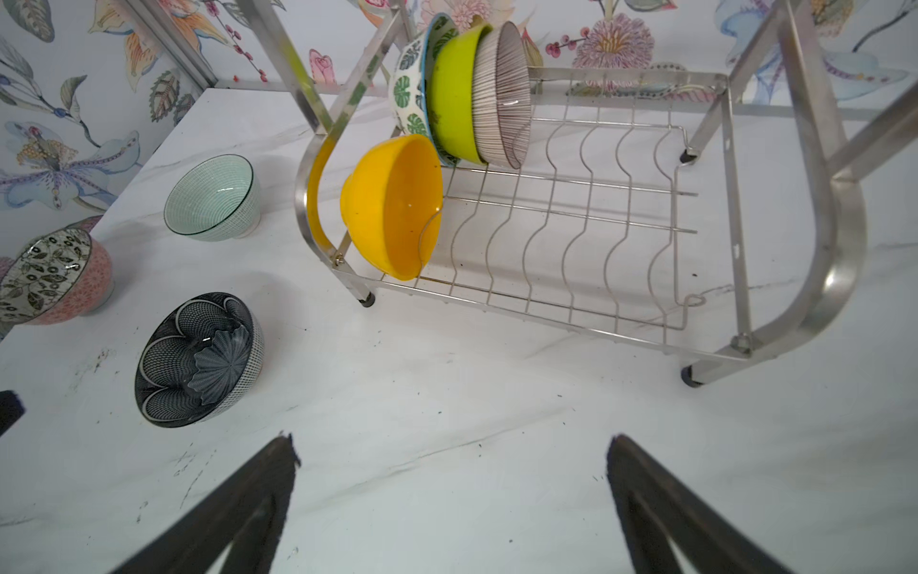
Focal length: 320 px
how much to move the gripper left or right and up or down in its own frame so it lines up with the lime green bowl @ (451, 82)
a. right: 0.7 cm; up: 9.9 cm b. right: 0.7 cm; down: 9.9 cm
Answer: a. right: 0.7 cm; up: 9.9 cm
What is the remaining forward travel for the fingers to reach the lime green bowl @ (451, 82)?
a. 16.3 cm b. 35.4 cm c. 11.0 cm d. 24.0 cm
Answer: d. 24.0 cm
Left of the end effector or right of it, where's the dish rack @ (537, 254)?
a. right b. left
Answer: a. right
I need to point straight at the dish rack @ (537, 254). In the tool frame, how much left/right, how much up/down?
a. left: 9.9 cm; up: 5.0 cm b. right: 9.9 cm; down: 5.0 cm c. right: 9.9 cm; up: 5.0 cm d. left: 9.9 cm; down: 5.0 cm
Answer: b. right: 9.9 cm; down: 5.0 cm
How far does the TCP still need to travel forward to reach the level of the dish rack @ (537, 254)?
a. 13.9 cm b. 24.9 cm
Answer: b. 24.9 cm
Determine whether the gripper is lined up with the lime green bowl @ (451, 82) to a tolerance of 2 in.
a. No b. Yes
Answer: a. No
